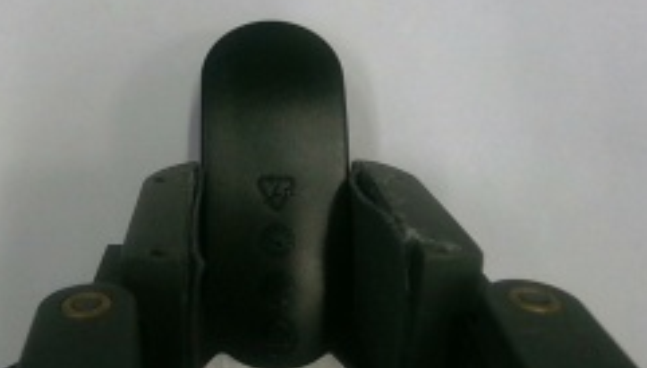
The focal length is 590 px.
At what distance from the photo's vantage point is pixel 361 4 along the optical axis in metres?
0.123

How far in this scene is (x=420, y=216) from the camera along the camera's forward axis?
82 millimetres

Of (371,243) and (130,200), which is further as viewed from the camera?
(130,200)

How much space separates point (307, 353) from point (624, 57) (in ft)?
0.282

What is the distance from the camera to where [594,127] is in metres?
0.120

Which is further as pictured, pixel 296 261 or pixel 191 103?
pixel 191 103

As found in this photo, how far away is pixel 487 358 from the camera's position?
68 millimetres

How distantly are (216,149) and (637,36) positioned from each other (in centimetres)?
8.7

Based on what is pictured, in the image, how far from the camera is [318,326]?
0.087m

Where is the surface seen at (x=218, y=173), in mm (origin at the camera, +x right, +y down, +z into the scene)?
(-17, -2, 90)

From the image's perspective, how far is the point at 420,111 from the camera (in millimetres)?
119

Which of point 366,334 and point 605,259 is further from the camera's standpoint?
point 605,259

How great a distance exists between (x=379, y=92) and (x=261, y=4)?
0.030m

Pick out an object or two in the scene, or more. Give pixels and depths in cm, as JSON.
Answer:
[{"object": "black bottle opener", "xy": [272, 106], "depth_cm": 9.5}]

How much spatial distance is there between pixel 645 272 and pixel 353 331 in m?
0.059

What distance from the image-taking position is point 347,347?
8.9 cm

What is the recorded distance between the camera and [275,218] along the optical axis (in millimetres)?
90

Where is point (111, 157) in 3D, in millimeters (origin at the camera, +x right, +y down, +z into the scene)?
(-42, -5, 112)
